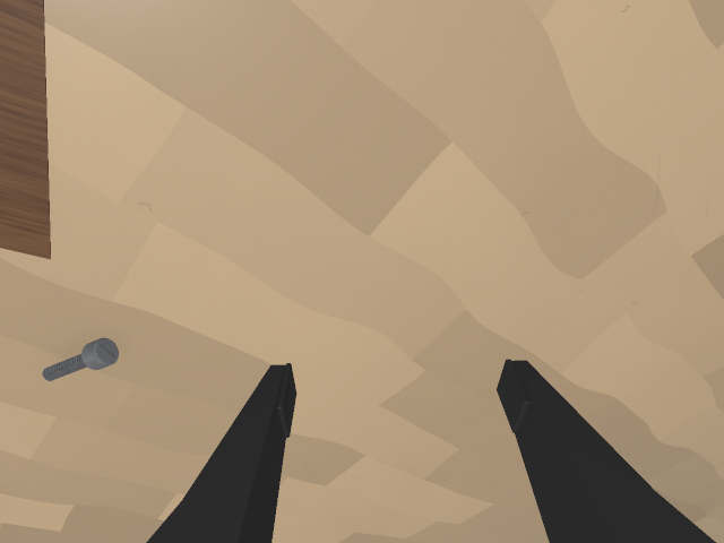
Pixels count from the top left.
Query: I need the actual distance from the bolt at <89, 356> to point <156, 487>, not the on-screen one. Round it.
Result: 12 centimetres
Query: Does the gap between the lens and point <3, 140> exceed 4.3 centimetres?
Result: Yes
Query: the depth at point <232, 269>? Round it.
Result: 13 centimetres
